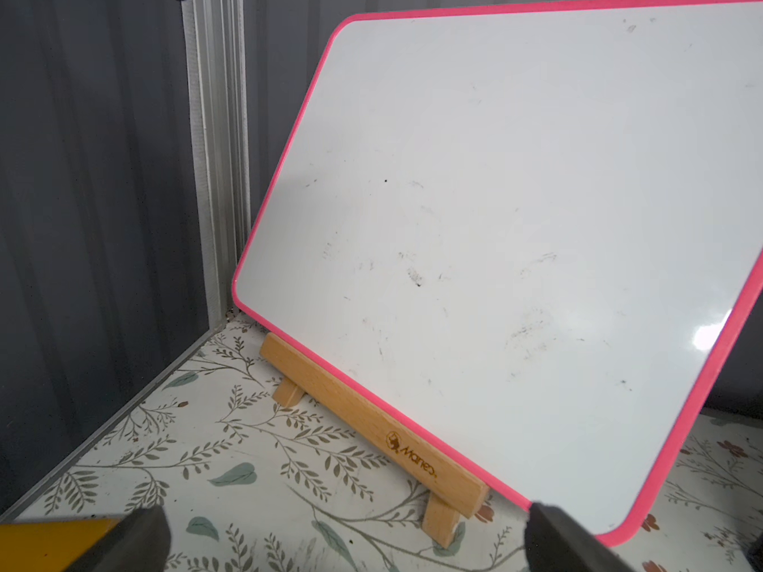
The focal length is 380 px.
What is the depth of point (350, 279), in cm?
30.4
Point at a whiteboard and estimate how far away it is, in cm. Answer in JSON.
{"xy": [543, 170], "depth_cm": 23.6}
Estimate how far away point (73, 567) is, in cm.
7.2
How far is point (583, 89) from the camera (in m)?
0.230
